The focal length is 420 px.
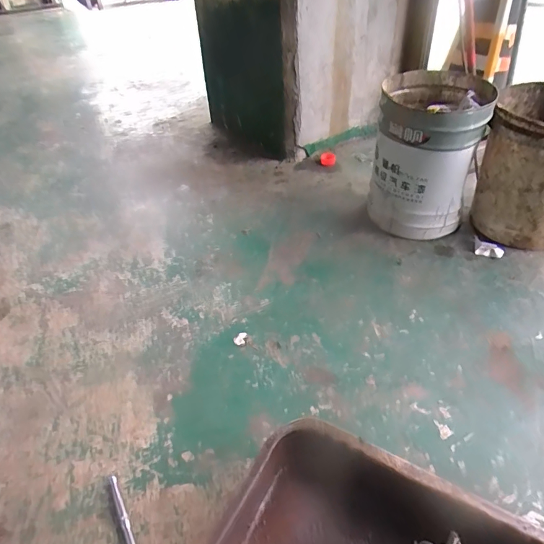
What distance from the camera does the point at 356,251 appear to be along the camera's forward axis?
1.02 m

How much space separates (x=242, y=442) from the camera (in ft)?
2.32

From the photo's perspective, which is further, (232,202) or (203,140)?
(203,140)

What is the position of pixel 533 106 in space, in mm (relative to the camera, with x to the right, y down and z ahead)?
(631, -399, 1006)

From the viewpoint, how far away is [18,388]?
84.4 centimetres

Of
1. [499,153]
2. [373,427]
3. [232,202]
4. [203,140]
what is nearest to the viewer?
[373,427]

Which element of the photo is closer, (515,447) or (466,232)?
(515,447)

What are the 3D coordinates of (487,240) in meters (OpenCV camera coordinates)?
(0.544, -0.081, 1.052)

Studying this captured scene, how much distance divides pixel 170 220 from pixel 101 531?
0.78 m

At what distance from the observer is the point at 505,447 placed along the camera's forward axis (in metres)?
0.66

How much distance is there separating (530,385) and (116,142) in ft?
5.26

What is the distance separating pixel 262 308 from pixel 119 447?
0.39 meters

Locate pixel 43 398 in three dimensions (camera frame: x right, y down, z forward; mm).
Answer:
(-443, 245, 806)

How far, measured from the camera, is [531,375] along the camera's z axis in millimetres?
767

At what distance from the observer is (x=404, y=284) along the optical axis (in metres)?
0.95

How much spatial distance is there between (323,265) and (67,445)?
642mm

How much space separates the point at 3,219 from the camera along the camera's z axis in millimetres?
1259

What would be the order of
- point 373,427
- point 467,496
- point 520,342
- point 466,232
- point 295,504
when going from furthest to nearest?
point 466,232 > point 520,342 > point 373,427 > point 295,504 > point 467,496

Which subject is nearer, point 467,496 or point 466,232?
point 467,496

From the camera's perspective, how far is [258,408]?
2.480 ft

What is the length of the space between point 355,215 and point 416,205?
23.5 cm

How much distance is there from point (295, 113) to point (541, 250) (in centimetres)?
87.1

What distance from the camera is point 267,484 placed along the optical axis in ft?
2.06
